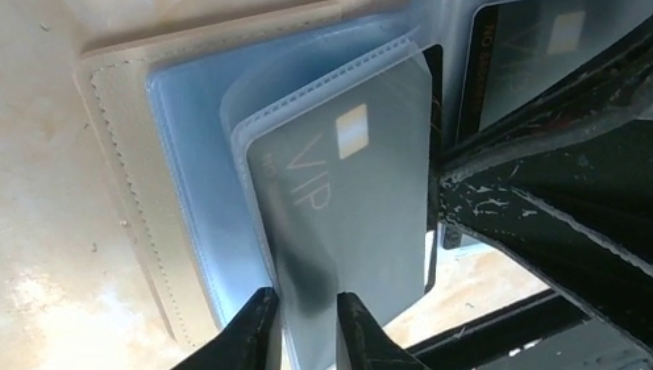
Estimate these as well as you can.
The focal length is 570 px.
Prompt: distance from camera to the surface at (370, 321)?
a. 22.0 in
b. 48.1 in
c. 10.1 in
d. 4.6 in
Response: d. 4.6 in

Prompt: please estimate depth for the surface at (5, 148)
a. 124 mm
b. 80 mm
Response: a. 124 mm

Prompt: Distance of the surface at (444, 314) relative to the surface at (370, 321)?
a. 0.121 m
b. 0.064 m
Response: a. 0.121 m

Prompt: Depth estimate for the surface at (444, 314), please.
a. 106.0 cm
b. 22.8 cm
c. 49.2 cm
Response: b. 22.8 cm

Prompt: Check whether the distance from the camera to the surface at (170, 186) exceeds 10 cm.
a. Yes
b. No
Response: a. Yes

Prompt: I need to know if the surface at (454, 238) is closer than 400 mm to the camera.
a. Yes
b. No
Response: a. Yes

